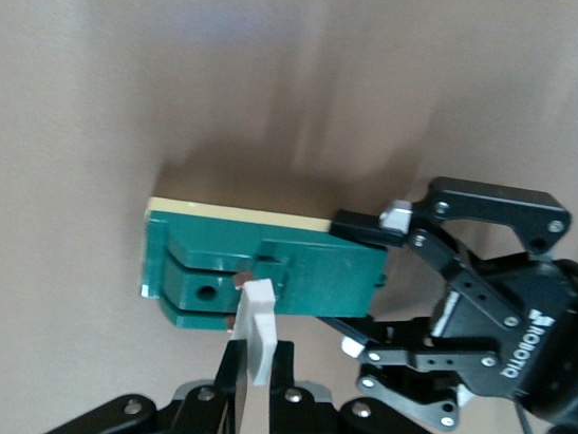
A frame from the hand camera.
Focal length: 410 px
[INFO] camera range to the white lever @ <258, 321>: 0.150 m.
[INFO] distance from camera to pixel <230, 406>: 0.125 m.
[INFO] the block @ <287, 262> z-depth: 0.193 m.
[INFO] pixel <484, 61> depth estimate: 0.198 m.
